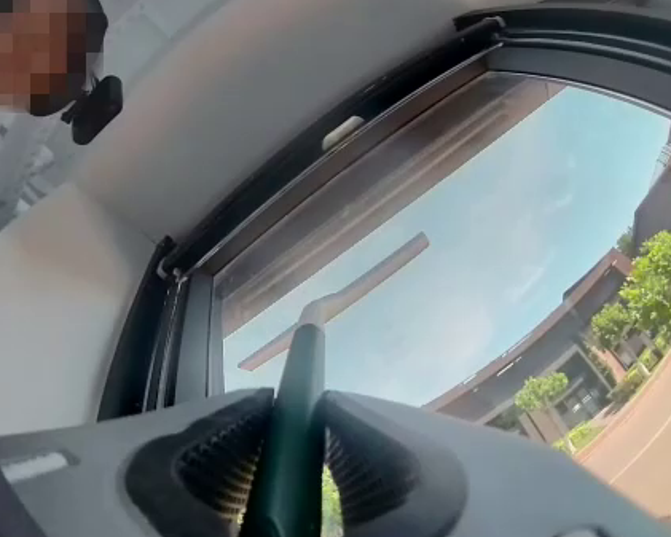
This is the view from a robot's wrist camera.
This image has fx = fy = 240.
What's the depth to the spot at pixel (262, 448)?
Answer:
about 8.7 cm
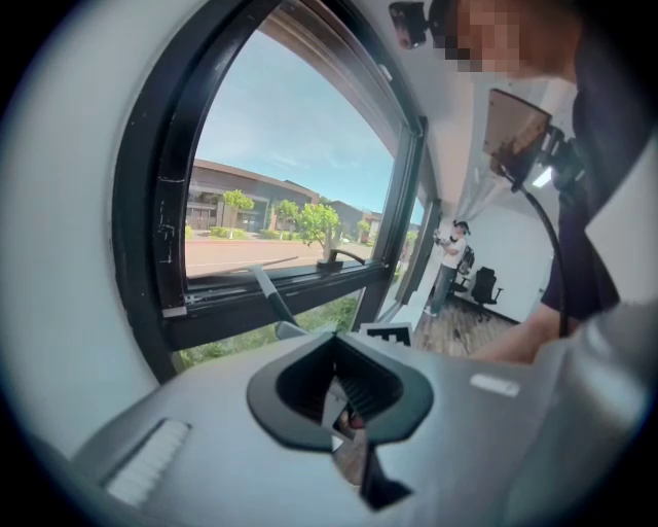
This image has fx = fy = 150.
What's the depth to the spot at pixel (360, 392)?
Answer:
about 7.6 cm
